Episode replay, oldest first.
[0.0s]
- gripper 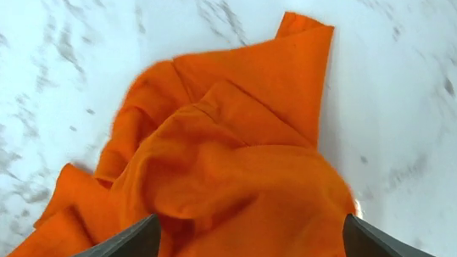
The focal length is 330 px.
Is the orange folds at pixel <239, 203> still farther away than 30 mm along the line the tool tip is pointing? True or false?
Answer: true
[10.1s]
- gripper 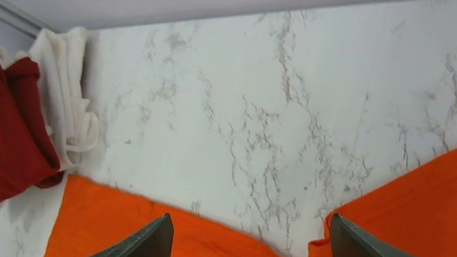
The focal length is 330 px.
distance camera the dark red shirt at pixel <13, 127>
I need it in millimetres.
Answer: ~400 mm
